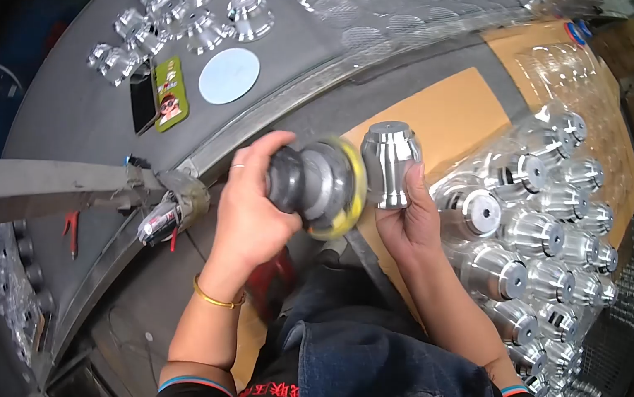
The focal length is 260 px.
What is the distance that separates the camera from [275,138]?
217 millimetres

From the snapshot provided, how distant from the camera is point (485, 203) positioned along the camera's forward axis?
261 mm

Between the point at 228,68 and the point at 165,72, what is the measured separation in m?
0.147

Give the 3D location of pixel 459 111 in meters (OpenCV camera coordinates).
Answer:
(0.266, -0.176, 0.416)

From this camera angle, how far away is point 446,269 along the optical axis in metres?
0.252

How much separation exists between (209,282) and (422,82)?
471 mm

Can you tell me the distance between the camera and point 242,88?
1.341ft

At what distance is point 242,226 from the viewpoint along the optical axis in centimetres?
21.0

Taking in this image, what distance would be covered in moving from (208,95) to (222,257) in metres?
0.335

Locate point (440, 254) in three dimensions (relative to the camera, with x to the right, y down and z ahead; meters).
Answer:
(0.136, 0.059, 0.254)

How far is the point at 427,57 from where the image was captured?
0.421 meters

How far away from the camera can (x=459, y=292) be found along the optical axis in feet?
0.805

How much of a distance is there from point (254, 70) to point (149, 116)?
217 mm

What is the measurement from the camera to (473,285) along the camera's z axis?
317 millimetres

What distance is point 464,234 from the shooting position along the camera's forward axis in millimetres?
279

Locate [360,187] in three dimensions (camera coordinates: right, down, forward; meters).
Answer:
(0.043, -0.011, 0.255)

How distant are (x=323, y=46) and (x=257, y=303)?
63.6 centimetres
